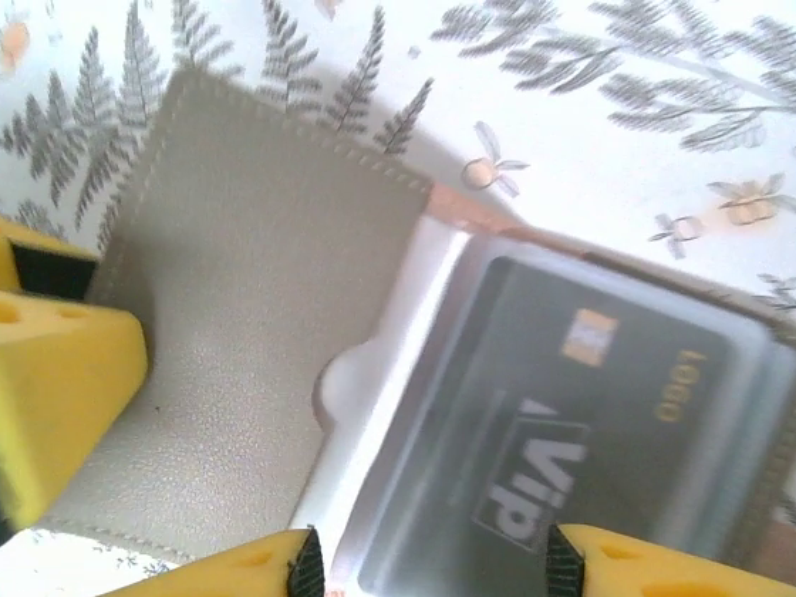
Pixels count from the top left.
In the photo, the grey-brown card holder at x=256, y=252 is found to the left of the gripper.
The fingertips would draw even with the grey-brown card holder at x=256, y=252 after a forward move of 5.1 cm.
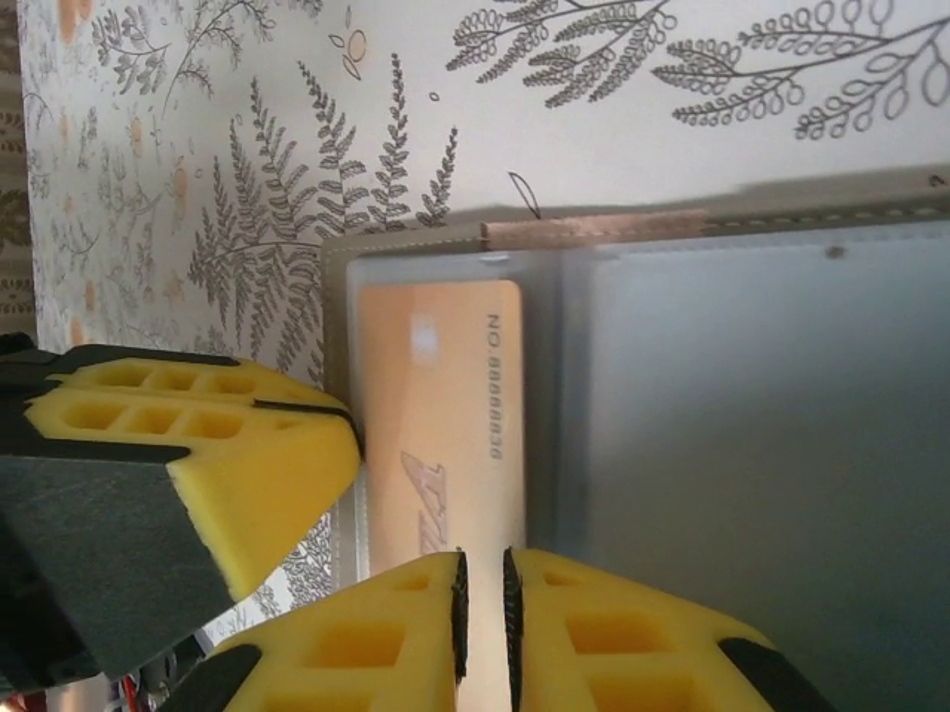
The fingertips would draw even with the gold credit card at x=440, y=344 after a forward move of 3.3 cm.
